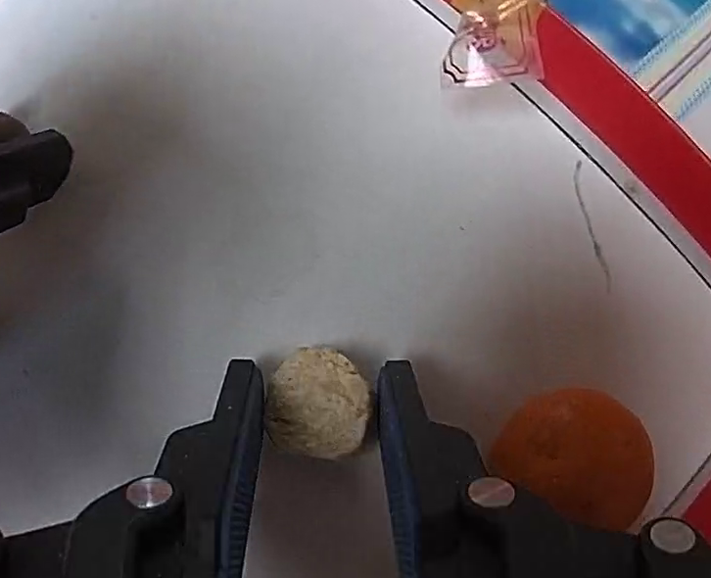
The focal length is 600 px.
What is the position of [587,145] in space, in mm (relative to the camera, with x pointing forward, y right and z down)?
(144, 60, -35)

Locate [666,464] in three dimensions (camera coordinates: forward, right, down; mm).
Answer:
(128, 75, 44)

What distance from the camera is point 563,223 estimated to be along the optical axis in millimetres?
142

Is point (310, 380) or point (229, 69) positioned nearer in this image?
point (310, 380)

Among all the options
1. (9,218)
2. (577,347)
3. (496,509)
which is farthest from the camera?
(577,347)

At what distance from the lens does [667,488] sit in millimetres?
127

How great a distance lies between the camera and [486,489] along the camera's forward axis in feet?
0.274

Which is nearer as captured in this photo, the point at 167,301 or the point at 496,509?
the point at 496,509

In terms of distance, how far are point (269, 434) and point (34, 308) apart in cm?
7.0

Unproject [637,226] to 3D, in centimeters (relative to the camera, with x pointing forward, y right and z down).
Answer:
(14.1, 7.2, -1.4)

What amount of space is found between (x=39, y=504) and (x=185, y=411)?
46 mm

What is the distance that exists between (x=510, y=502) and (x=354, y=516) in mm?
55

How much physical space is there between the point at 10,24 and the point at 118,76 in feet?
0.178

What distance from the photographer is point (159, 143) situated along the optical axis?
0.148 meters

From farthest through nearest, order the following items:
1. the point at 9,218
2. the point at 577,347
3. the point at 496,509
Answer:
1. the point at 577,347
2. the point at 9,218
3. the point at 496,509

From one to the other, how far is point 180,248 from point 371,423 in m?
0.061

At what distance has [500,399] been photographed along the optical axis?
133mm

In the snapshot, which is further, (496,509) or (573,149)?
(573,149)

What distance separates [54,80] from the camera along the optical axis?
15.5 cm

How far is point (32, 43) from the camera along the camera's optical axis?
0.158 metres

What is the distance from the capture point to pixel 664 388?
132mm

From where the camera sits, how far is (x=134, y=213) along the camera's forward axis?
144mm

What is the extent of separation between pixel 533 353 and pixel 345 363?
4.5cm
